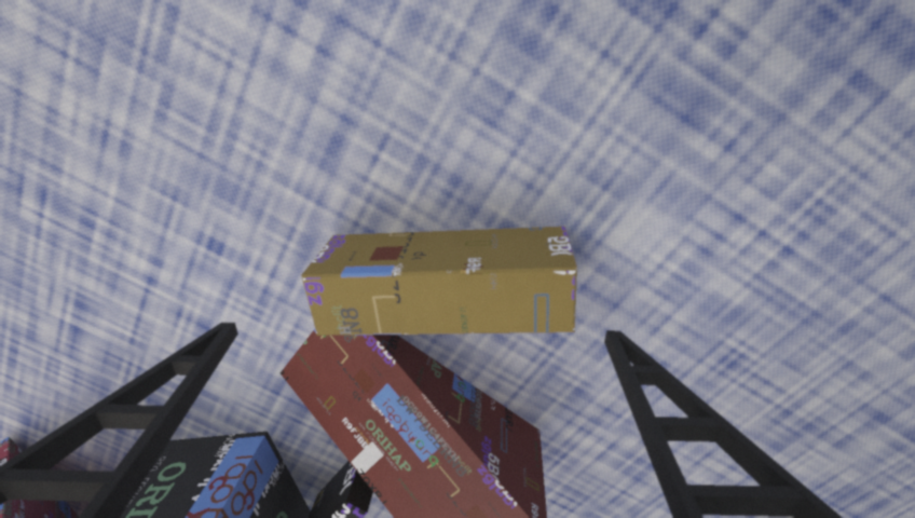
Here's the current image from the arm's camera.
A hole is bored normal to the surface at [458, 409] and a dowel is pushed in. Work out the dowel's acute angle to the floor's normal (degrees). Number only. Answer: 90
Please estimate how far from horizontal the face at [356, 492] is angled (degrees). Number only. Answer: 89
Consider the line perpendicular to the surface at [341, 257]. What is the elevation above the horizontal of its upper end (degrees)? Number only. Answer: 0
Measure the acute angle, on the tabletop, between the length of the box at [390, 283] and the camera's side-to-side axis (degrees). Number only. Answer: 5
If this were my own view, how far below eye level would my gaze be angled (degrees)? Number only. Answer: 63
